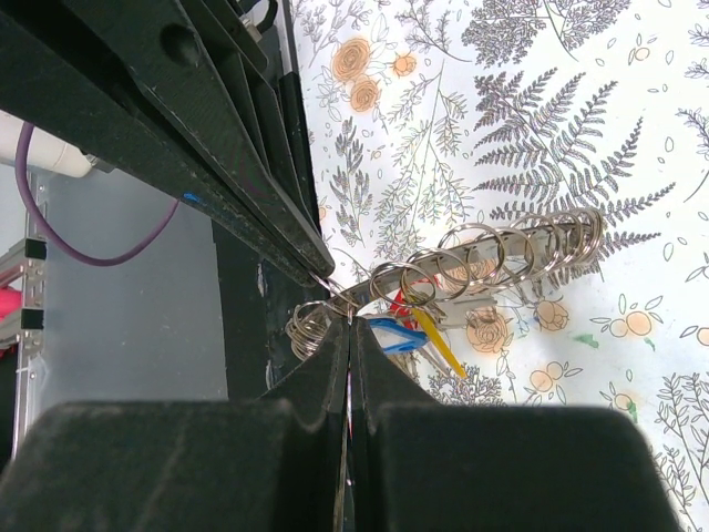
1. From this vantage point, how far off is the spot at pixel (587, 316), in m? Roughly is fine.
0.25 meters
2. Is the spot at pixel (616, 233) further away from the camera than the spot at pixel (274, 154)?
Yep
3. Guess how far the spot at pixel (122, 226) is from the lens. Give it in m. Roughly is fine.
0.54 meters
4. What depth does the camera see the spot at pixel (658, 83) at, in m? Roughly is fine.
0.24 meters
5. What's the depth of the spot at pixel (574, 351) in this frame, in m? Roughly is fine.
0.25 meters
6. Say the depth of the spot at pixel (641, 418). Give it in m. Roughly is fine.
0.23 meters
